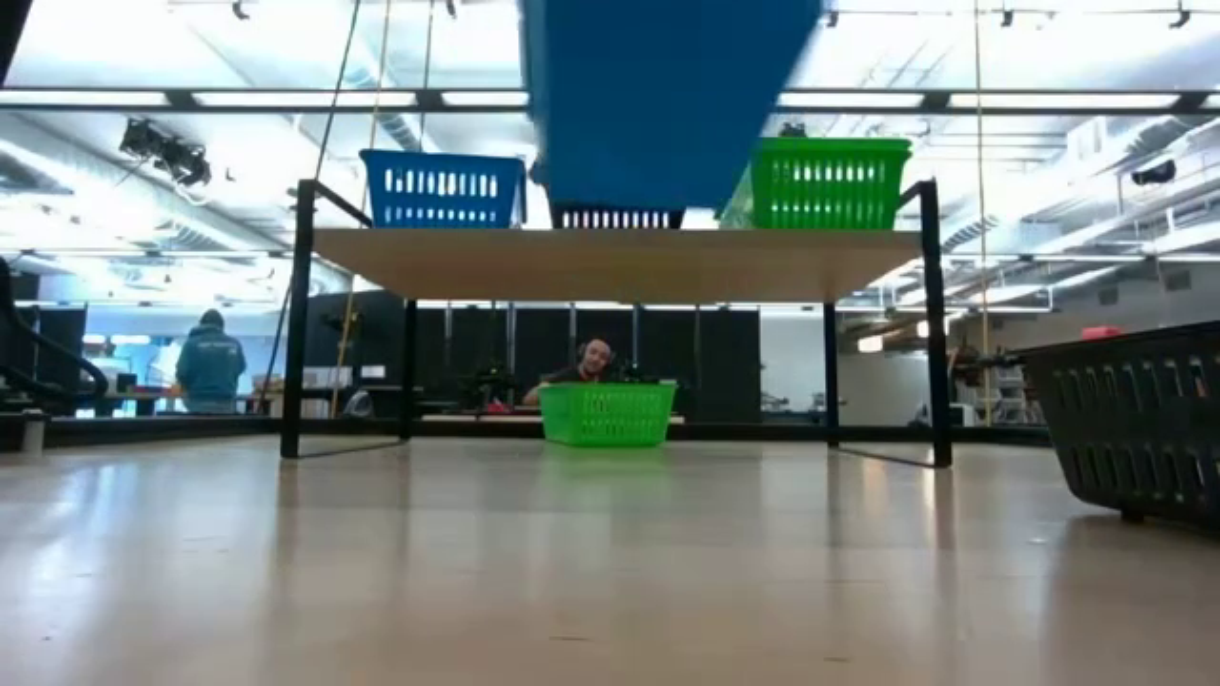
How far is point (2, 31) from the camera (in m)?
0.339
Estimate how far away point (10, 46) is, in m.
0.344
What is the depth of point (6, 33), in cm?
34.0
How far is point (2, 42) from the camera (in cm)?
34.1
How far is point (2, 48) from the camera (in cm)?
34.3
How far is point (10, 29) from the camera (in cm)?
34.0
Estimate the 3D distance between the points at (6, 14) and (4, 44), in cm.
1.7
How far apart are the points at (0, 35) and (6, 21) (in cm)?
0.8
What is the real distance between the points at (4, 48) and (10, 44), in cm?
0.4
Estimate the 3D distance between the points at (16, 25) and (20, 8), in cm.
1.0
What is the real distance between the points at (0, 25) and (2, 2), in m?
0.012
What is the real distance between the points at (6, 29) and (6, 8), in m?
0.011
